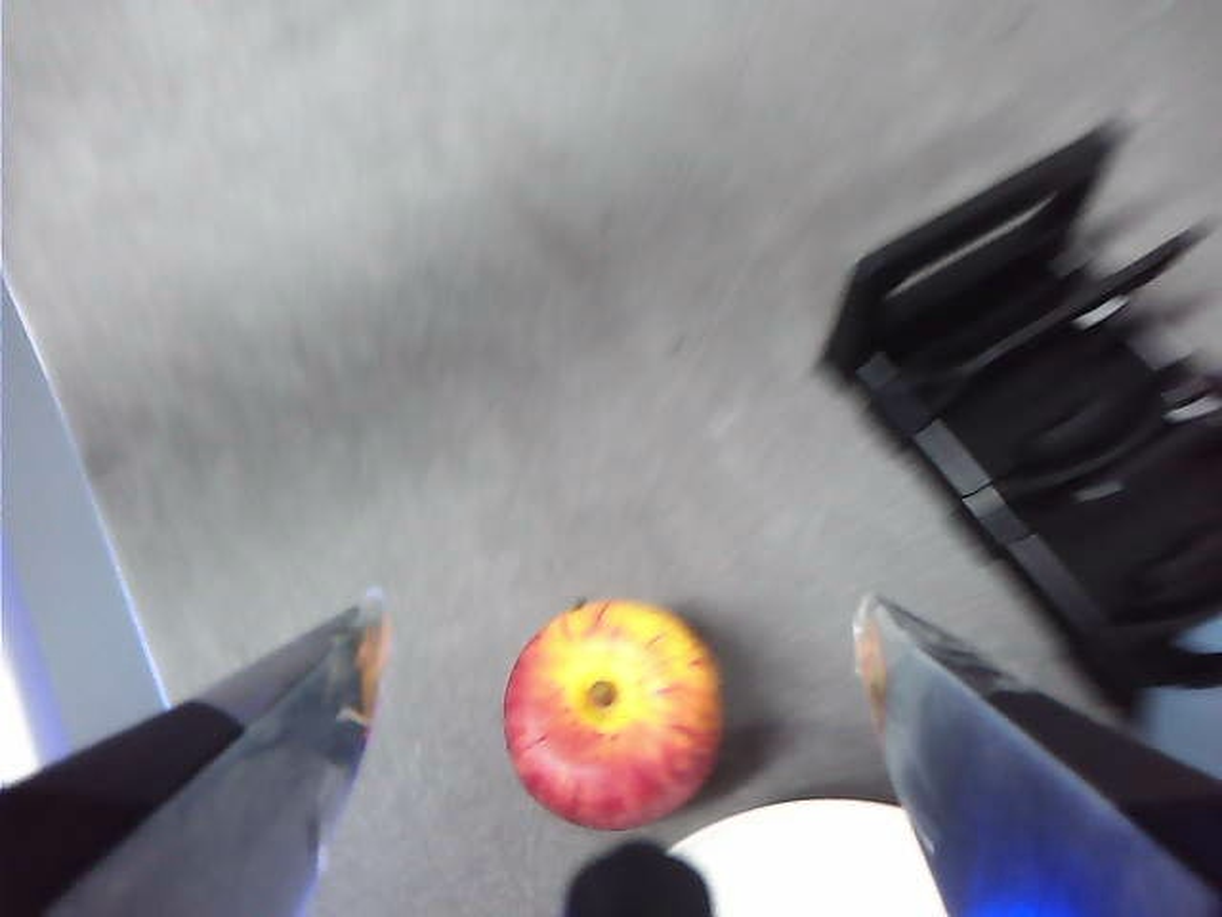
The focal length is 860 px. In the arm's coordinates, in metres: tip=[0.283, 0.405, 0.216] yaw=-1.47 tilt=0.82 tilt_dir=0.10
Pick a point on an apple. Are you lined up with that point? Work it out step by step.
Apple: pixel (611, 711)
Spot straight below the gripper: (620, 737)
Offset right in the picture ~ -0.002 m
Offset up in the picture ~ 0.006 m
Picture right, in the arm's axes = (cos(yaw), sin(yaw)) = (cos(-1.47), sin(-1.47)) = (0.101, -0.995)
Picture up, in the arm's axes = (-sin(yaw), cos(yaw)) = (0.995, 0.101)
Move = offset right * picture right + offset up * picture up = -0.002 * (0.101, -0.995) + 0.006 * (0.995, 0.101) = (0.006, 0.003) m
Target = tip + move = (0.283, 0.405) + (0.006, 0.003) = (0.289, 0.408) m
Distance to move = sqrt(0.006**2 + 0.003**2) = 0.007 m
Lined up (within 0.02 m)? 0.007 < 0.02, so yes
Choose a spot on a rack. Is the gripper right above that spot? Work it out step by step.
Rack: pixel (1032, 442)
Spot straight below the gripper: (620, 737)
Offset right in the picture ~ 0.155 m
Offset up in the picture ~ 0.113 m
Picture right, in the arm's axes = (cos(yaw), sin(yaw)) = (cos(-1.47), sin(-1.47)) = (0.101, -0.995)
Picture up, in the arm's axes = (-sin(yaw), cos(yaw)) = (0.995, 0.101)
Move = offset right * picture right + offset up * picture up = 0.155 * (0.101, -0.995) + 0.113 * (0.995, 0.101) = (0.128, -0.143) m
Target = tip + move = (0.283, 0.405) + (0.128, -0.143) = (0.411, 0.262) m
Distance to move = sqrt(0.128**2 + (-0.143)**2) = 0.192 m
Lined up (within 0.02 m)? 0.192 >= 0.02, so no
